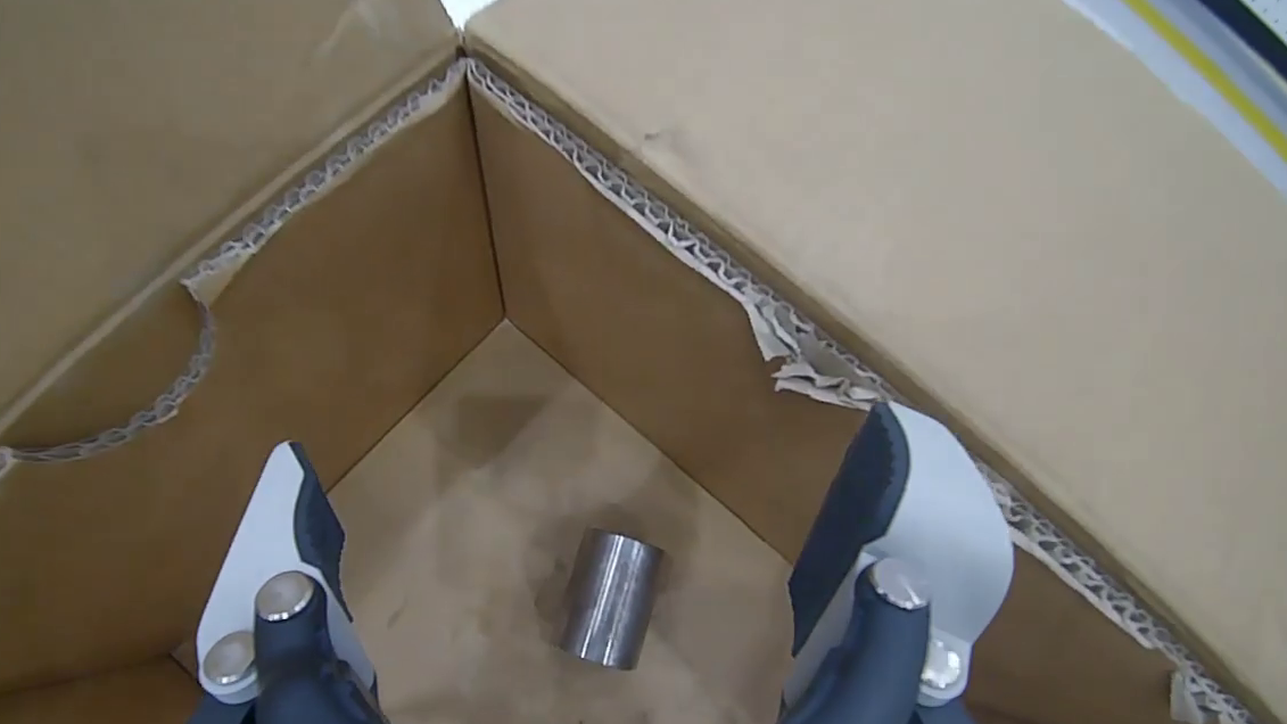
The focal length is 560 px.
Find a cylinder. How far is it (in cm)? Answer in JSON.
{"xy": [611, 594], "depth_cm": 22.3}
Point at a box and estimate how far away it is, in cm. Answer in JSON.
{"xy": [827, 125], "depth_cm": 13.6}
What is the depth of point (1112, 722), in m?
0.160
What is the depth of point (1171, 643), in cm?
11.7
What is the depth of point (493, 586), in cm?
24.8
